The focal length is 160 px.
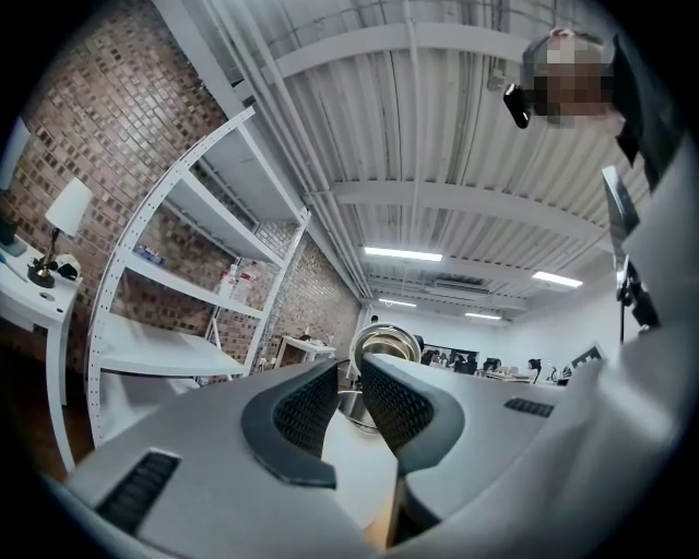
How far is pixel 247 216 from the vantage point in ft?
4.70

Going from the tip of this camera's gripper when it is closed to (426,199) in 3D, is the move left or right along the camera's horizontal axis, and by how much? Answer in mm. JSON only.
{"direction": "right", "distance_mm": 855}

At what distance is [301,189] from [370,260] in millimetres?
2230

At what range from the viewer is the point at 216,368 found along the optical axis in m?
0.74

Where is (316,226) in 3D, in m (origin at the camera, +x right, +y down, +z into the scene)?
(-0.580, -0.838, 2.632)

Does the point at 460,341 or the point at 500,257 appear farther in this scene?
the point at 460,341

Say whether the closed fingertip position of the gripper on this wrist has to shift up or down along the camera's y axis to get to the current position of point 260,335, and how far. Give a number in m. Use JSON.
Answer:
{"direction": "down", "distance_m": 0.381}

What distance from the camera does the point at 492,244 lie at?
227.6 centimetres

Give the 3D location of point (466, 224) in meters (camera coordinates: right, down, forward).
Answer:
(1.762, -0.805, 2.155)

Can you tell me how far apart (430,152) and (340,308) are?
150.01 inches

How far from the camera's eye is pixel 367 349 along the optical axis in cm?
28.8

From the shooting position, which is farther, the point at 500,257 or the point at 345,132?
the point at 500,257

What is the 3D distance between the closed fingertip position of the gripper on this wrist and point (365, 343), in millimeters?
195

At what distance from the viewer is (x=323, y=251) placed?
300.6 cm

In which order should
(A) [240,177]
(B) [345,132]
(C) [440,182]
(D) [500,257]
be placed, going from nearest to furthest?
1. (A) [240,177]
2. (B) [345,132]
3. (C) [440,182]
4. (D) [500,257]

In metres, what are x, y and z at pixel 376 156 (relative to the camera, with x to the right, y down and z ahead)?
(0.288, -1.392, 1.647)

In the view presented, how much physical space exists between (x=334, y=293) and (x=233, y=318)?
2.51 m

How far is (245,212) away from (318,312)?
230.9cm

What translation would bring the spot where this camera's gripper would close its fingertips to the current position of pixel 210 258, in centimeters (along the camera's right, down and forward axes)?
(-122.1, -21.6, 105.3)

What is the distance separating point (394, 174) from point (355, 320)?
5.11m

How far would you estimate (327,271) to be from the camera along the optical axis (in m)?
3.30

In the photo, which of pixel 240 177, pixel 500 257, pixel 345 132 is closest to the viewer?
pixel 240 177

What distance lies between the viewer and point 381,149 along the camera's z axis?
1540 millimetres

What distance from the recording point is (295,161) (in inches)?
61.03

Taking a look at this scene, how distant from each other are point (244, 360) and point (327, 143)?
107.64 inches

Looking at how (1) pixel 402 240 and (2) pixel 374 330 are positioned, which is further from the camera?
(1) pixel 402 240

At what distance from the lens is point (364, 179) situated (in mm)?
1992
